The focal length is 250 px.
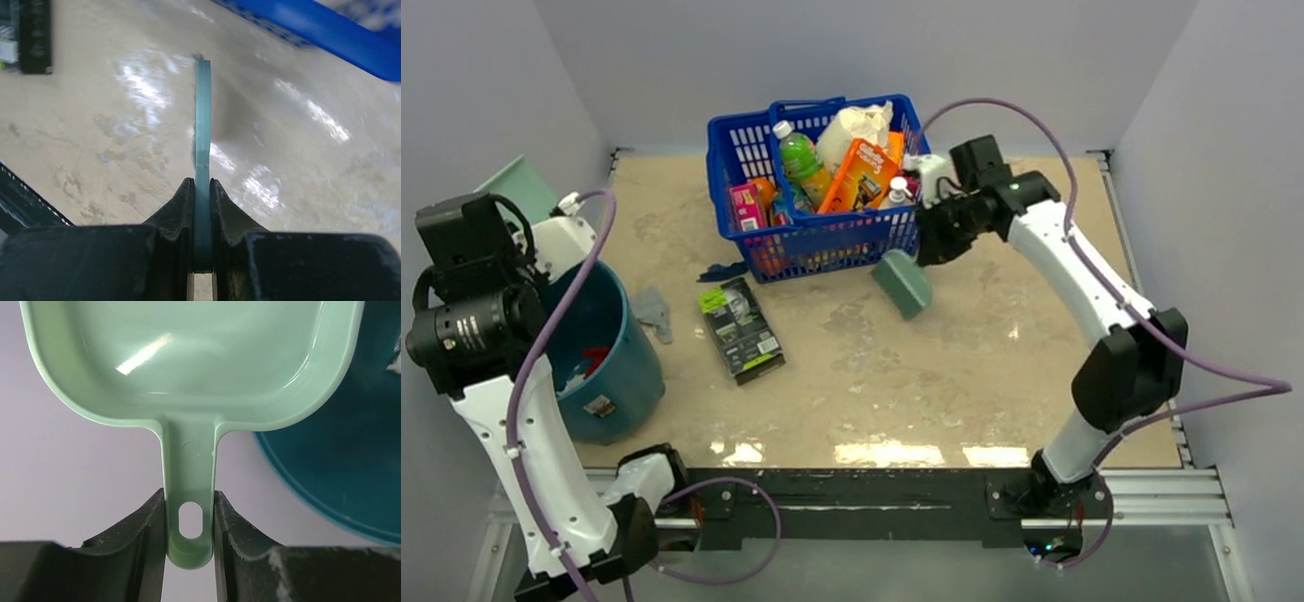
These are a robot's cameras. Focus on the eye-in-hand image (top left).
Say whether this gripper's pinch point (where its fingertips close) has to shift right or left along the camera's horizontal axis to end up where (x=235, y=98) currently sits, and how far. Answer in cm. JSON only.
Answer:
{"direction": "right", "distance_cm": 3.8}

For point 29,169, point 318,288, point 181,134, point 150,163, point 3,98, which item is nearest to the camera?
point 318,288

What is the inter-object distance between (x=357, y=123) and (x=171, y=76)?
23.1cm

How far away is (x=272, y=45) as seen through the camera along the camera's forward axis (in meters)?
0.280

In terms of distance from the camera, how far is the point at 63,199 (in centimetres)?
40.6

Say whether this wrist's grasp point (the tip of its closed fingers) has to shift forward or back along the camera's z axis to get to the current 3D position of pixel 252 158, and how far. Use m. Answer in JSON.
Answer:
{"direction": "forward", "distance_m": 0.172}

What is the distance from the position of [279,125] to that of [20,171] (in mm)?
422

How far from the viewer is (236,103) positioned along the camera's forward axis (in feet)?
1.005

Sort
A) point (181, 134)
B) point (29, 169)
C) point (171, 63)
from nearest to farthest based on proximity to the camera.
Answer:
point (171, 63) < point (181, 134) < point (29, 169)

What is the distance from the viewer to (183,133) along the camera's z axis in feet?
1.087

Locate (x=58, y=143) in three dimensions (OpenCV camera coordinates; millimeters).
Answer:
(-228, -17, 379)

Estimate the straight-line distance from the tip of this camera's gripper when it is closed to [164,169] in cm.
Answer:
21.1

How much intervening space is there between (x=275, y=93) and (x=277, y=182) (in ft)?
0.370

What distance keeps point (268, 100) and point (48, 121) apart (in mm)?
324

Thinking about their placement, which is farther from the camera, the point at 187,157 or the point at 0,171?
the point at 0,171

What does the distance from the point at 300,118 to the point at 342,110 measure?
0.047 meters

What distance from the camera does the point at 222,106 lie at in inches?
12.24

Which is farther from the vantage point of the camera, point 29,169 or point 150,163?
point 29,169

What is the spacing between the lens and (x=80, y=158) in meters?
0.378

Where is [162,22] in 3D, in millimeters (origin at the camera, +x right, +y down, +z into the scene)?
(-52, -161, 299)

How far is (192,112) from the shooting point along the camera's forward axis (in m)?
0.322

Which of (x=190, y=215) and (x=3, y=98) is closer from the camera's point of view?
(x=190, y=215)

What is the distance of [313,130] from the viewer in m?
0.296

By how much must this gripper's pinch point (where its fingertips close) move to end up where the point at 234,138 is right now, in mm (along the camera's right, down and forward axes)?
(39, -38, 169)

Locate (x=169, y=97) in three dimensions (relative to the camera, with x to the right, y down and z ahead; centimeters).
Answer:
(-4.6, -7.4, 32.2)

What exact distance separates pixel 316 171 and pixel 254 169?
0.252 feet

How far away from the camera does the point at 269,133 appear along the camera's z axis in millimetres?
308
